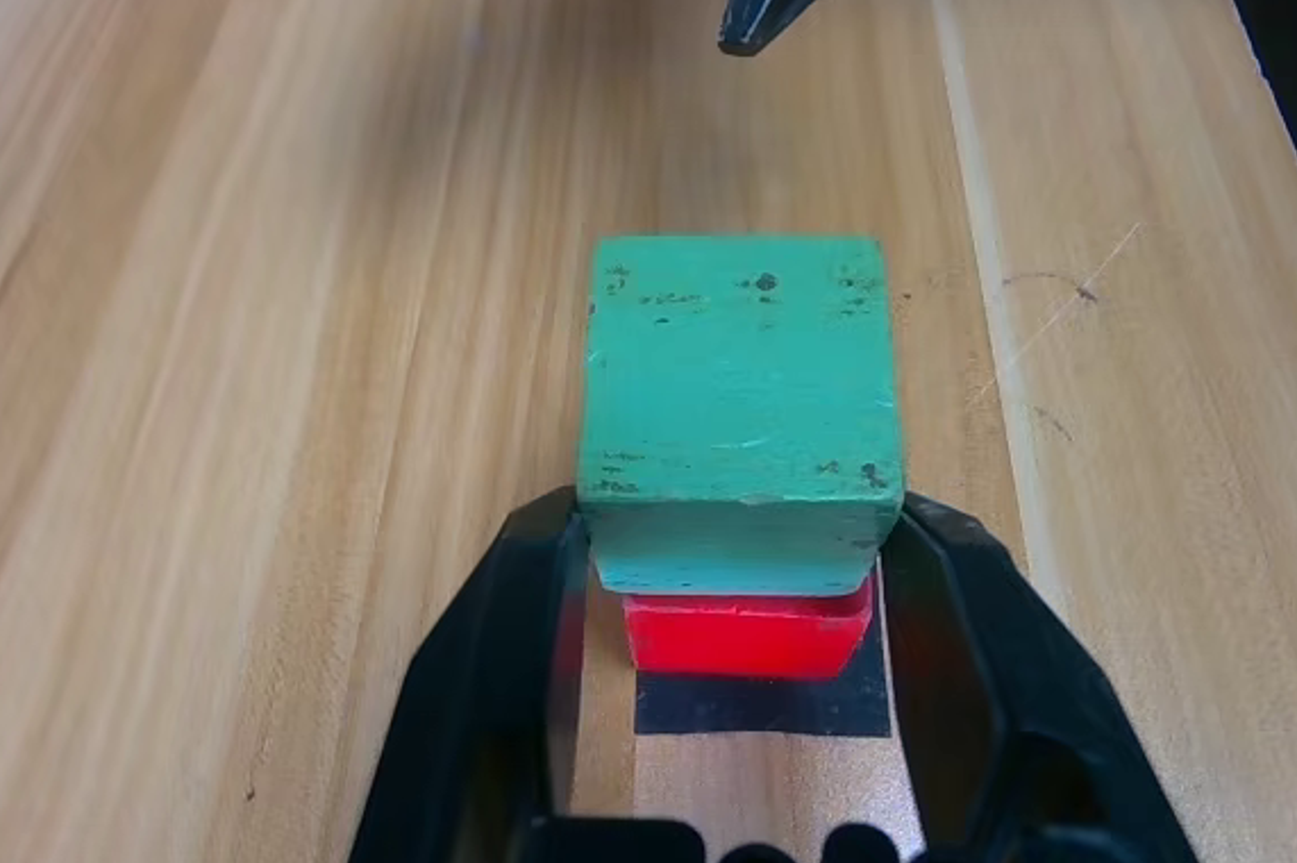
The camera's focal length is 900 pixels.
the green block at (734,412) width: 3.7 cm
the green block at (734,412)/the red block at (748,634) farther from lens: The red block
